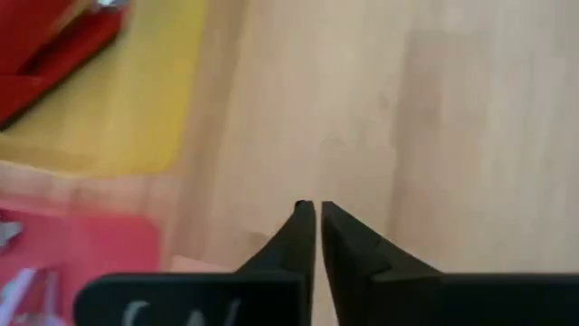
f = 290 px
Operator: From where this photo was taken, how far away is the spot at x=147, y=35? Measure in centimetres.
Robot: Approximately 22.0 cm
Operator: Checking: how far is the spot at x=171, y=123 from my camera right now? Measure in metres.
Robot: Approximately 0.189 m
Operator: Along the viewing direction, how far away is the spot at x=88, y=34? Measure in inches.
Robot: Approximately 8.3 in
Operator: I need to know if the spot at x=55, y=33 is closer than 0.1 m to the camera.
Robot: No
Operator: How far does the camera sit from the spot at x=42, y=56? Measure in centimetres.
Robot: Approximately 20.9 cm
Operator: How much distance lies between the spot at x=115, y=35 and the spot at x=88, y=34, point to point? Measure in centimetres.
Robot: Approximately 1.8 cm
